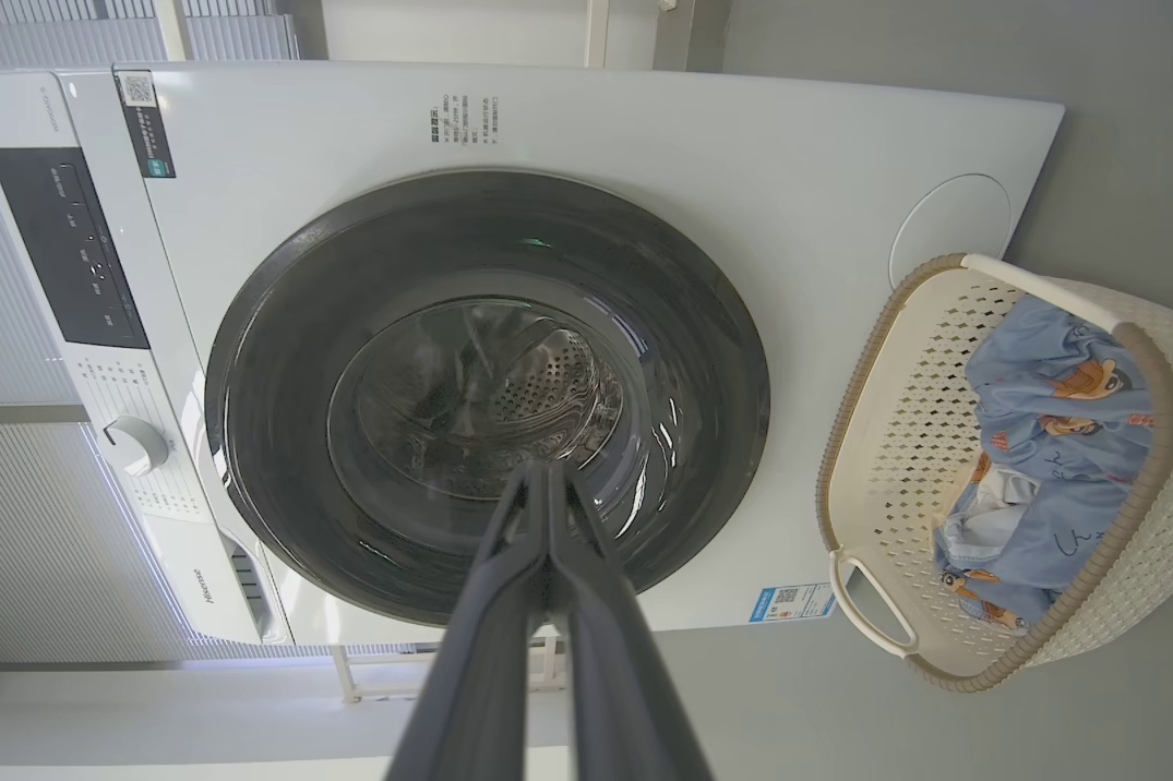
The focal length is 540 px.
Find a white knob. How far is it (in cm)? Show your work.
Position in the image: (131, 446)
Endpoints: (110, 423), (154, 467)
Span in the image = √((154 − 110)² + (467 − 423)²) = 62 px
Real span ≈ 4.9 cm
Distance from the camera = focal length × real span / span in the image = 540 × 4.9 / 62 = 42.7 cm
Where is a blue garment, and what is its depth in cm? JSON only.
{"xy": [1062, 411], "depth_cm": 32.0}
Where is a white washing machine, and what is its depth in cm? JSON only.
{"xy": [413, 275], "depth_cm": 36.3}
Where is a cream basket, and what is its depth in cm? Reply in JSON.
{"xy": [902, 444], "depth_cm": 47.6}
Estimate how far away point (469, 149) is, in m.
0.354
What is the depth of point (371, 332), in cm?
40.1
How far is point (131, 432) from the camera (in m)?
0.436
